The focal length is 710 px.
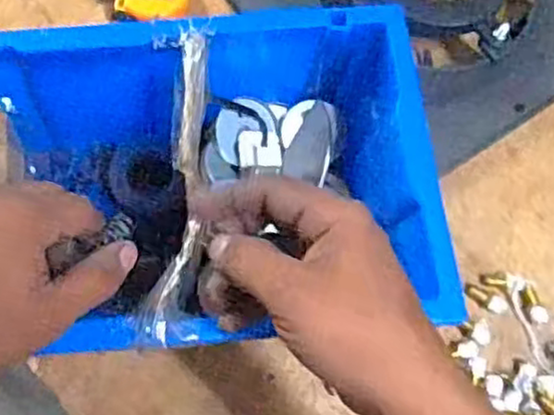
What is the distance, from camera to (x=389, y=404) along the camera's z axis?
1.015ft

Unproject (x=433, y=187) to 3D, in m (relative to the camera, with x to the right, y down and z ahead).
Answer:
(0.089, -0.013, 0.433)

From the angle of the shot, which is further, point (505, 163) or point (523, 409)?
point (505, 163)

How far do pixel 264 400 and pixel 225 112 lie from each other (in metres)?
0.221

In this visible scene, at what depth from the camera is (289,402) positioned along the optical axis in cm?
56.2

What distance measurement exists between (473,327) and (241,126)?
24.0 centimetres

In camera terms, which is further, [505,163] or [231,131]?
[505,163]

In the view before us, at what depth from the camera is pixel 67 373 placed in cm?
52.9

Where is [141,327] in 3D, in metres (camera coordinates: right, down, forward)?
(-0.074, 0.065, 0.384)

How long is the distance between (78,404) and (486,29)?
443 mm

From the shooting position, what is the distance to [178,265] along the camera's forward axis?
0.388 meters

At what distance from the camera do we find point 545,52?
639mm

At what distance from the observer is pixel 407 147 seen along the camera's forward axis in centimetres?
43.9

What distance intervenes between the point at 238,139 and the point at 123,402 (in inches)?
8.47

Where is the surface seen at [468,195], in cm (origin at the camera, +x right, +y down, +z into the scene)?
(15.7, -1.2, 62.6)

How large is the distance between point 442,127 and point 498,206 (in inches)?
3.26

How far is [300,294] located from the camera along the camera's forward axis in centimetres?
31.1

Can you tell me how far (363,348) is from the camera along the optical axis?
30.9 cm

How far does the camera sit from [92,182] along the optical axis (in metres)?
0.554

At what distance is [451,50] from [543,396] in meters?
0.277
